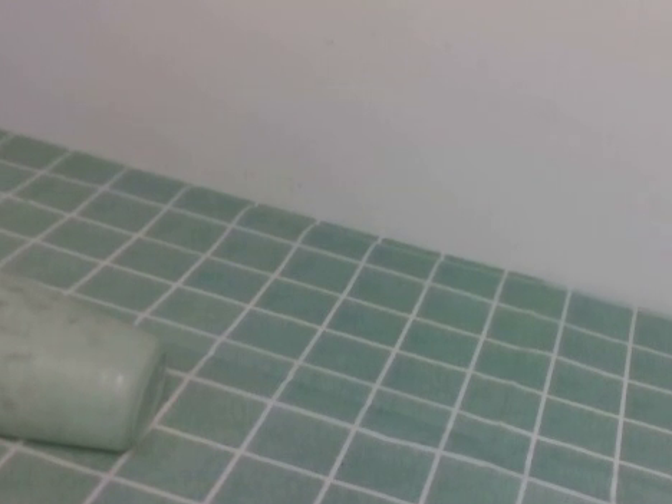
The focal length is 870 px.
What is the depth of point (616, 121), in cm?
55.7
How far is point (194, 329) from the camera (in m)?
0.522
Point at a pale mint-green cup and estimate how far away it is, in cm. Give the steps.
Location: (78, 374)
Opposite edges: (63, 444), (82, 304)
Size in the image = sqrt((82 - 63)^2 + (444 - 304)^2) = 141 px
True size: about 7.3 cm
Depth = focal length * true size / size in the image = 870 * 7.3 / 141 = 45.0 cm
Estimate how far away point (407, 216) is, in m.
0.633
